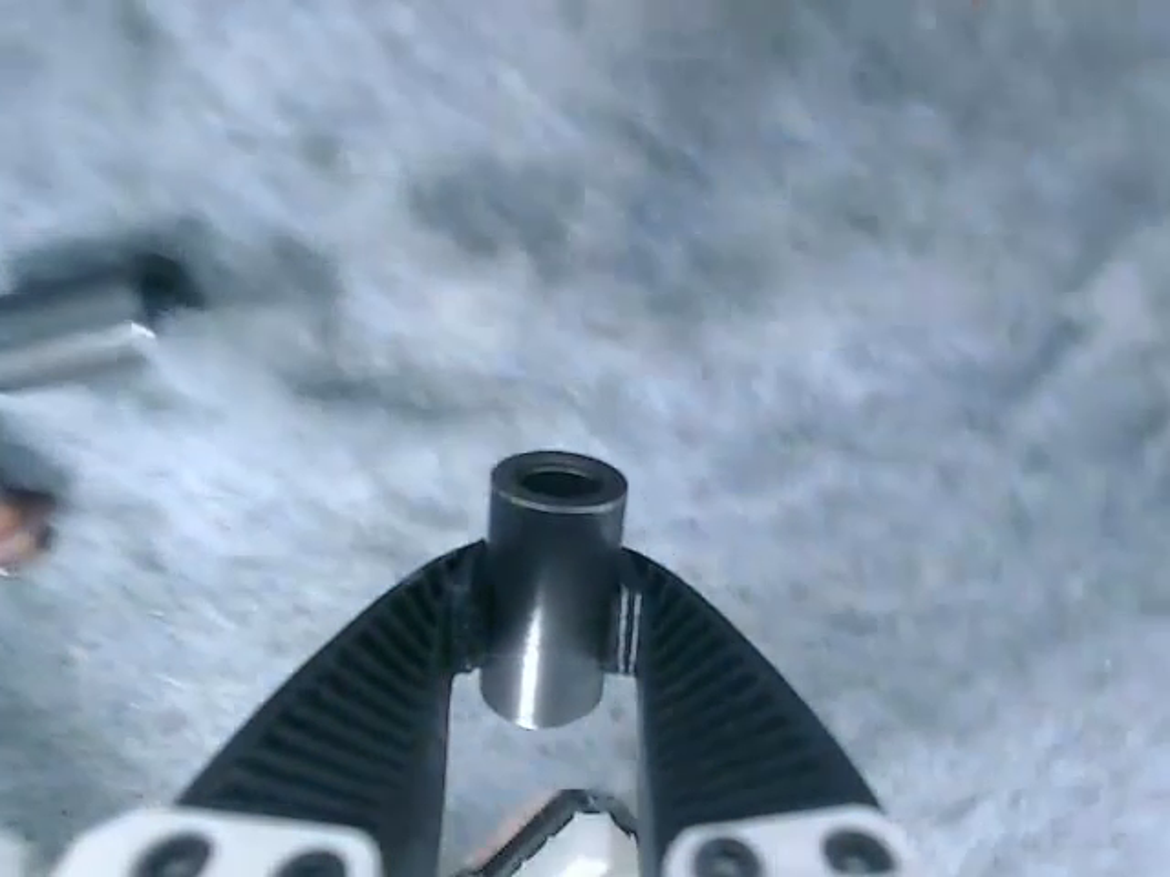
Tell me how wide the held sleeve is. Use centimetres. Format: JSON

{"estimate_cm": 2.1}

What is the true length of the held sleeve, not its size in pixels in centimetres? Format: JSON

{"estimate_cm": 3.9}

